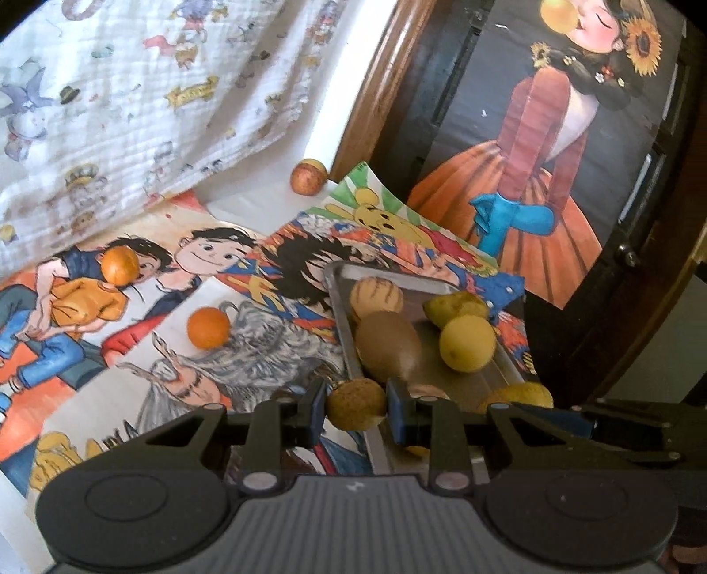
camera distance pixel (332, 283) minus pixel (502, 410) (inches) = 10
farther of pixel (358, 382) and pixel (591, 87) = pixel (591, 87)
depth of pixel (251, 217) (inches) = 17
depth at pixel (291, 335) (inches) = 11
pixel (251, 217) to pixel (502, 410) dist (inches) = 17
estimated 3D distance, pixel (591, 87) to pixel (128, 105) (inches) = 40
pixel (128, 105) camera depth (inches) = 7
